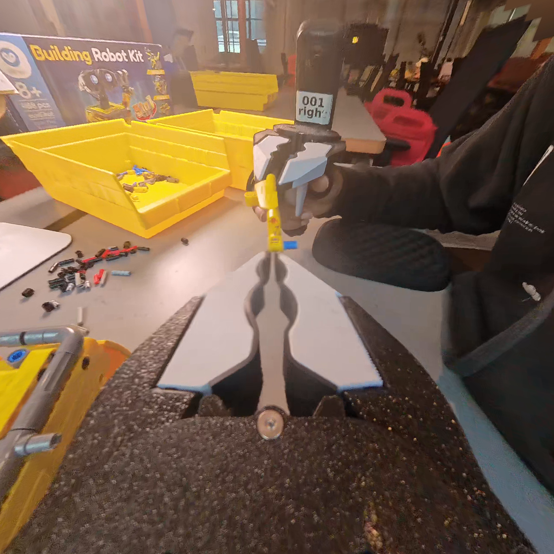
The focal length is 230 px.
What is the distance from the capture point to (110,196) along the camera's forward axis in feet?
1.042

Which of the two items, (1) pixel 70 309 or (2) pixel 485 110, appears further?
(2) pixel 485 110

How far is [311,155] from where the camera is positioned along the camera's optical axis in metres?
0.192

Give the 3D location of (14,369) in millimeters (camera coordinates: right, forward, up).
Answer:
(-105, 93, -37)

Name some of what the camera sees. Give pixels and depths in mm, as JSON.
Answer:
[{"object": "blue pin", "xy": [289, 245], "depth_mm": 154}, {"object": "small yellow brick assembly", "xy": [272, 220], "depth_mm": 148}, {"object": "grey table", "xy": [168, 287], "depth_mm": 285}, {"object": "kit box", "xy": [84, 83], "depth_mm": 455}]

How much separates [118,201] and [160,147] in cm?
24.0

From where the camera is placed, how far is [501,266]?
0.246 m

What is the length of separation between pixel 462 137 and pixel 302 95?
0.257 m

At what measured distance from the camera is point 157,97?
570 millimetres

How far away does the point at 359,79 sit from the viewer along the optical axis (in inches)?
150.17

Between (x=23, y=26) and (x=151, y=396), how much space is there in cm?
68.2

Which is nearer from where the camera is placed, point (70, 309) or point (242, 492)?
point (242, 492)

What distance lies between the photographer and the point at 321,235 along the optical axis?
346mm

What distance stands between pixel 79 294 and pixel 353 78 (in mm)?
5213

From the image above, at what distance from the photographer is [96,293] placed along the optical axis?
0.274 m

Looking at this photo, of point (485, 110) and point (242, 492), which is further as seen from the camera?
point (485, 110)

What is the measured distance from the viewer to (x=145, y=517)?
1.56 inches

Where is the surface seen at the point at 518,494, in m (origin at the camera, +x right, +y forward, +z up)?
(0.161, 0.154, -0.145)
